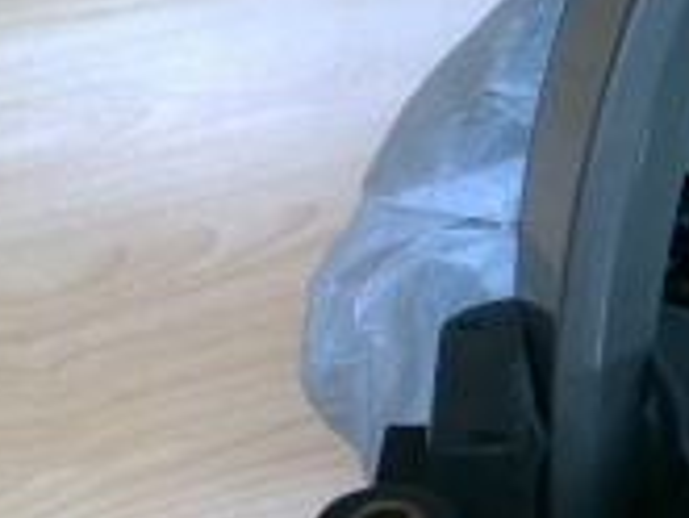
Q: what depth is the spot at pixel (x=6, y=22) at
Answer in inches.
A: The camera is separated from the spot at pixel (x=6, y=22) by 18.2 inches.
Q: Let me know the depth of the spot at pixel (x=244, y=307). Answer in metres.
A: Looking through the camera, the spot at pixel (x=244, y=307) is about 0.439 metres away.
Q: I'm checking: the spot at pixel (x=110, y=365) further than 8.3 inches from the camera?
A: Yep.
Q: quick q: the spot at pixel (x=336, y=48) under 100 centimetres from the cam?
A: Yep.
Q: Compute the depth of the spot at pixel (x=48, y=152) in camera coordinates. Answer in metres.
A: In camera coordinates, the spot at pixel (x=48, y=152) has a depth of 0.455 metres.
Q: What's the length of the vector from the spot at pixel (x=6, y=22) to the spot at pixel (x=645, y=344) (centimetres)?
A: The estimated distance from the spot at pixel (x=645, y=344) to the spot at pixel (x=6, y=22) is 43.3 centimetres.
